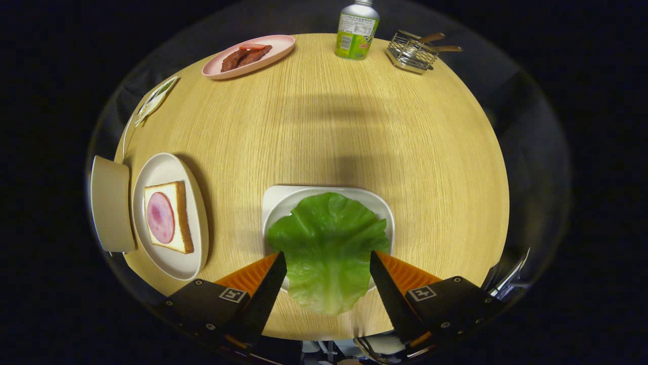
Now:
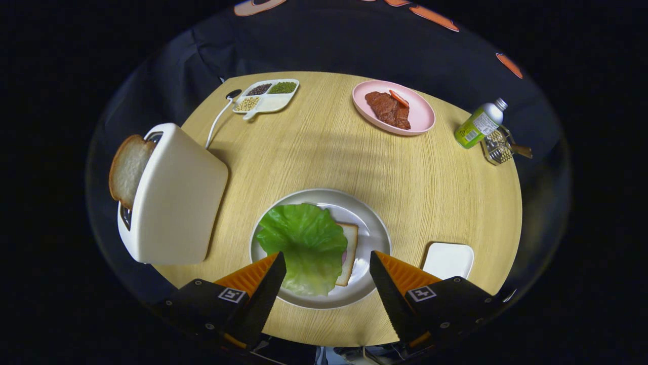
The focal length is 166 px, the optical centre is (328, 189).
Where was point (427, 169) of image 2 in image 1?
[270, 95]
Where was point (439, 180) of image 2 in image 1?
[288, 102]
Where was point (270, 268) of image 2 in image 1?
on the gripper
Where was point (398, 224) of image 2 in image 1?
[224, 172]
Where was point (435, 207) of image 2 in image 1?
[277, 136]
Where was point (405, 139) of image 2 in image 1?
[248, 77]
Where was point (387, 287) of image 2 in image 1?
on the gripper
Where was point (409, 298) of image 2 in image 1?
on the gripper
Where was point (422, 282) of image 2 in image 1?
on the gripper
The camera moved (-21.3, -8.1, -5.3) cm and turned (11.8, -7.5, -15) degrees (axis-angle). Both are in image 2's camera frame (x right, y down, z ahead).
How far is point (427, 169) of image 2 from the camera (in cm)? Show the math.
Same point in image 1: (270, 95)
Lens distortion: too large to triangulate
Estimated depth ≈ 28.4 cm
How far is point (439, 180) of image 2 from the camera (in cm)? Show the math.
Same point in image 1: (288, 102)
Lens distortion: too large to triangulate
Estimated depth ≈ 27.6 cm
